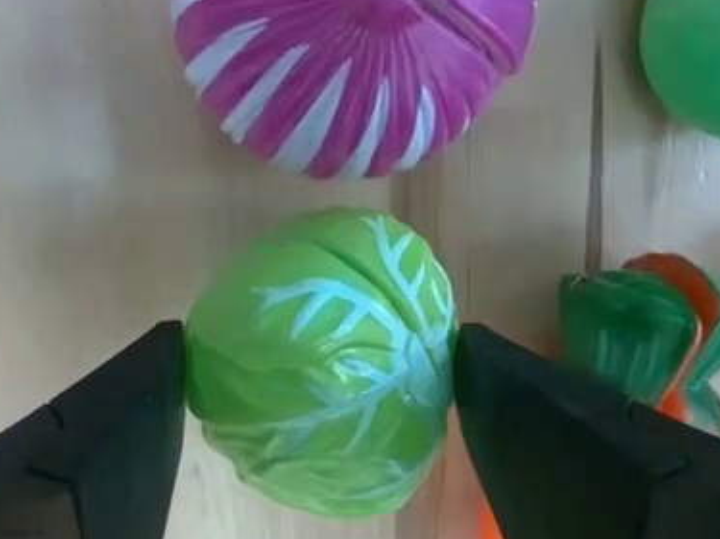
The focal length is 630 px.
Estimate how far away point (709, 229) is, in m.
0.140
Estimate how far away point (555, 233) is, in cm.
13.8
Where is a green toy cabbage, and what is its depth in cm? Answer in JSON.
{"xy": [317, 361], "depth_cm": 9.5}
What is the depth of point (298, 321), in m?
0.096
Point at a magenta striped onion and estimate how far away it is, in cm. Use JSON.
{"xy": [354, 23], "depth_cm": 8.8}
